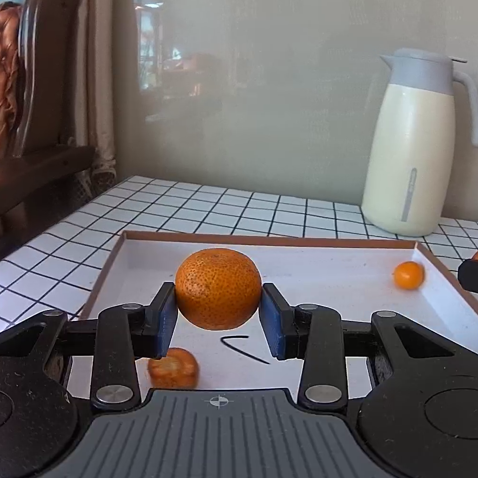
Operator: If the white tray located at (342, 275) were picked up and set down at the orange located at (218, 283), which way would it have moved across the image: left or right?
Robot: left
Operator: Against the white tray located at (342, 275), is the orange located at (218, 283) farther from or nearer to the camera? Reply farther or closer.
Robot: closer
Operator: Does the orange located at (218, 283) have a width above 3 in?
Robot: no
